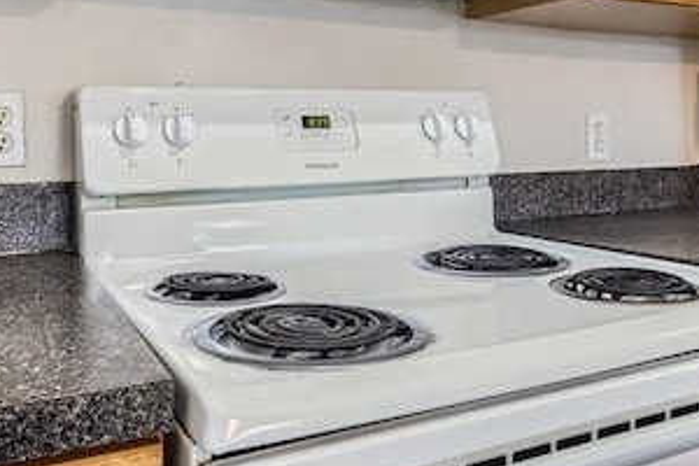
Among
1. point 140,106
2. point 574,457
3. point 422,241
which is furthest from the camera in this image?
point 422,241

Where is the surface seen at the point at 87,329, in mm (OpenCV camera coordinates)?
(-263, 94, 730)

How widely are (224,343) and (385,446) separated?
19 cm

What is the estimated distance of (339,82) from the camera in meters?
1.38

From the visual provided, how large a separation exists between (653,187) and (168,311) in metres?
1.34

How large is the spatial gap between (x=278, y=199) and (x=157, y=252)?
226mm

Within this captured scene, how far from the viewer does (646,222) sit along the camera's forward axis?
1583 millimetres

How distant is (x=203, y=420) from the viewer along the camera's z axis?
22.8 inches

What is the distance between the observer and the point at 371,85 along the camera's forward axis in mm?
1421

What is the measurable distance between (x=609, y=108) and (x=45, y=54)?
125 cm

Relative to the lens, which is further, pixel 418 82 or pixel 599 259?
pixel 418 82

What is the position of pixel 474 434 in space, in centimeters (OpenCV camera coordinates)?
(11, 17, 68)

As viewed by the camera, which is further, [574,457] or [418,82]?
[418,82]

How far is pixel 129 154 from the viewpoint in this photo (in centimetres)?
108

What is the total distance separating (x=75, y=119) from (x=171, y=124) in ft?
0.49

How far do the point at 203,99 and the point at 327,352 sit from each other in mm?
586

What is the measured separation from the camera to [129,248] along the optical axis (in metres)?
1.10

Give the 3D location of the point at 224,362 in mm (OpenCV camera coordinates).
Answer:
(-115, 114, 677)

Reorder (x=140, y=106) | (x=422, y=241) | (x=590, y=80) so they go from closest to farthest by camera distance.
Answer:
(x=140, y=106) < (x=422, y=241) < (x=590, y=80)

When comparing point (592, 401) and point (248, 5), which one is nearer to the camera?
point (592, 401)

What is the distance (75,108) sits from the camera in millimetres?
1094

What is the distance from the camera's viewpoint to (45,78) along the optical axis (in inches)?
43.7

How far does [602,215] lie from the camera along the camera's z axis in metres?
1.70
